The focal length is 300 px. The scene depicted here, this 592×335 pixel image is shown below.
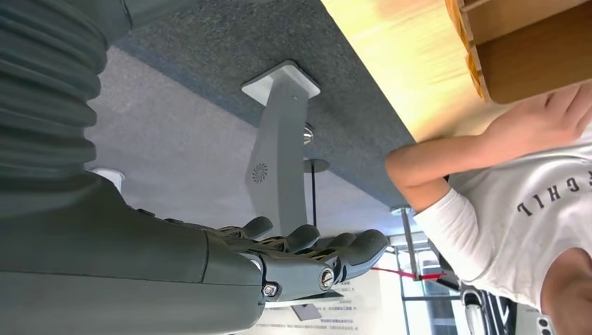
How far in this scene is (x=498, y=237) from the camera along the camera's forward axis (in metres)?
0.668

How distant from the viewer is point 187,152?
229.8 cm

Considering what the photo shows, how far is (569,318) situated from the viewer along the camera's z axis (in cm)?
55.0

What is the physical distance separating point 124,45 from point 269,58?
2.060 ft

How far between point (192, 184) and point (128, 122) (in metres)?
1.189

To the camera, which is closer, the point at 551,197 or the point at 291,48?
the point at 551,197

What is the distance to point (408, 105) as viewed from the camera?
0.468 m

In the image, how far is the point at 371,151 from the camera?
2.356 m

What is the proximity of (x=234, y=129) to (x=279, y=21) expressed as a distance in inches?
36.26

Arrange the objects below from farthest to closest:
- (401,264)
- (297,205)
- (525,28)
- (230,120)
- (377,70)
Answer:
1. (401,264)
2. (230,120)
3. (297,205)
4. (377,70)
5. (525,28)

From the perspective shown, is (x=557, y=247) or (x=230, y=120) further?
(x=230, y=120)

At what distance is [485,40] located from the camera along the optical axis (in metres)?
0.250

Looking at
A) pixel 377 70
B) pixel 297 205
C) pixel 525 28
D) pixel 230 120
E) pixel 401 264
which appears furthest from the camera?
pixel 401 264

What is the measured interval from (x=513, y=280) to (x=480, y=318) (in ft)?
3.776

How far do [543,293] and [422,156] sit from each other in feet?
1.324

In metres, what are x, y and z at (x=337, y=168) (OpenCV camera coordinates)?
(0.373, -0.023, 2.670)

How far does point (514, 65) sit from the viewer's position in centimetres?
23.5

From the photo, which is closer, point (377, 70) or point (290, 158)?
point (377, 70)

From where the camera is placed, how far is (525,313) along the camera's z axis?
1.411 meters

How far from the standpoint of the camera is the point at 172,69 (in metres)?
1.441

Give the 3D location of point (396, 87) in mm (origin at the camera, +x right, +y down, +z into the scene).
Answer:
(144, -119, 427)

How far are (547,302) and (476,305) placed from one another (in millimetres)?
1164

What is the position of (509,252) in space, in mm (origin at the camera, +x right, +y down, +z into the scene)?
(473, 181, 658)
